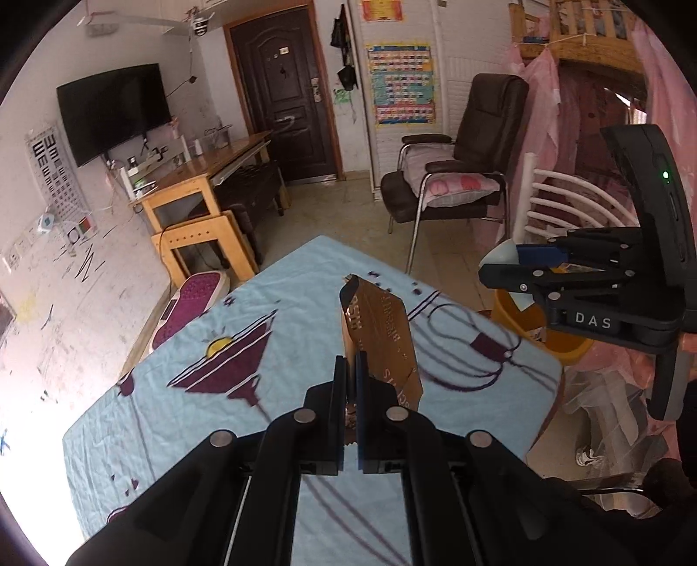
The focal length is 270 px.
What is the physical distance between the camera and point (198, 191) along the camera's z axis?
119.8 cm

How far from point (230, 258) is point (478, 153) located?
1.469 metres

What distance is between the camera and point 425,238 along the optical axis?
1656mm

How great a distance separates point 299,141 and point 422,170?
1791 mm

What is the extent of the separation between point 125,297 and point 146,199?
1.947 ft

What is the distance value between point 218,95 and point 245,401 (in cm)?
292.2

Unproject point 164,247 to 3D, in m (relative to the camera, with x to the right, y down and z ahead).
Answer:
(-1.212, -0.322, 1.416)

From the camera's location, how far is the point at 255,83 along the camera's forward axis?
1873mm

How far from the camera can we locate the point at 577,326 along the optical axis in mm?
98

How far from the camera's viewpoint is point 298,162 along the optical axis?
251.4 cm

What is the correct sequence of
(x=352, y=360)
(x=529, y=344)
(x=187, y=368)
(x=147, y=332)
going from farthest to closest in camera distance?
(x=147, y=332) → (x=187, y=368) → (x=529, y=344) → (x=352, y=360)

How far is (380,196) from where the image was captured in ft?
6.933

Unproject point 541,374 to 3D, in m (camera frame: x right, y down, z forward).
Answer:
(0.188, 0.076, 0.207)

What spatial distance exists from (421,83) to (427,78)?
0.212 feet

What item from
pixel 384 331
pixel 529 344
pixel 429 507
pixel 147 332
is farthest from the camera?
pixel 147 332

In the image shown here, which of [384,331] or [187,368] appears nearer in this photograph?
[384,331]

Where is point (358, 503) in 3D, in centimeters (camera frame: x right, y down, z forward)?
(0.6, 15.6, 15.8)

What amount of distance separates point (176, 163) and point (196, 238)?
2.649 feet

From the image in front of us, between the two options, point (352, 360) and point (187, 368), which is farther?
point (187, 368)

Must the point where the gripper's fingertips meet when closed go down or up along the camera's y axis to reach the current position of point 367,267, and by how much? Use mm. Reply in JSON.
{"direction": "up", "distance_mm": 73}

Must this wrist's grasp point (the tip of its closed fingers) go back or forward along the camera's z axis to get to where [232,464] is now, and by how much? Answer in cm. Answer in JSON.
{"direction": "back", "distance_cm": 7.0}

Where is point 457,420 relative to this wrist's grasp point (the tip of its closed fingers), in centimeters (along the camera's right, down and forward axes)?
(9.0, 6.9, 6.5)

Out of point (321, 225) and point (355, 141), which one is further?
point (355, 141)

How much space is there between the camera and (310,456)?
6.6cm

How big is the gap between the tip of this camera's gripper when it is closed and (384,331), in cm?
2.8

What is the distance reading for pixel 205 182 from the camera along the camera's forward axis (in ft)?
3.813

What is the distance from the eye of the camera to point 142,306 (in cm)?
130.2
